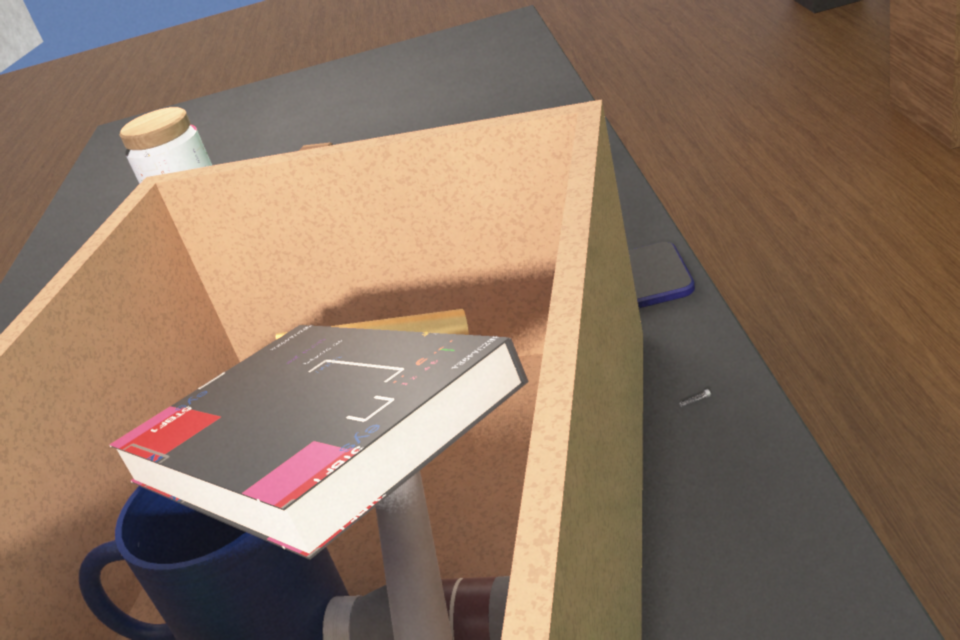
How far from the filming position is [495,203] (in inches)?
22.91

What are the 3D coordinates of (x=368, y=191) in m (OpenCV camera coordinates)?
(-0.069, -0.080, 0.590)

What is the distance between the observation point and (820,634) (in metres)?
0.427

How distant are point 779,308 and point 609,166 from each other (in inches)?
49.17

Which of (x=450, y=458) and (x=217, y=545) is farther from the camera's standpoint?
(x=450, y=458)

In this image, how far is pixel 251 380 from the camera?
46.1 centimetres

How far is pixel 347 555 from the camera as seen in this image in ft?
1.746

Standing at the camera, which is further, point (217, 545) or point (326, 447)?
point (217, 545)

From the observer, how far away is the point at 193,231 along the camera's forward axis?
2.054 ft

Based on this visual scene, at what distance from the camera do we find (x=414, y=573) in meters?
0.425

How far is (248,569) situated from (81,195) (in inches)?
33.19

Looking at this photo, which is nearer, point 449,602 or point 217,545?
point 449,602

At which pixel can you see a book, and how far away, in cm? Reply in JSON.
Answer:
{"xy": [320, 427], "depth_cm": 37.5}

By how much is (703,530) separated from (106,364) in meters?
0.342

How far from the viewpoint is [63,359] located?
50.6 cm

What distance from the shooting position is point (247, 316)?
2.171 ft

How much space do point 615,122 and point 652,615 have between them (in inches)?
86.67

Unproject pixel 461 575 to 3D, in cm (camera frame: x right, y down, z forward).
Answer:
(-1.0, 13.5, 50.0)
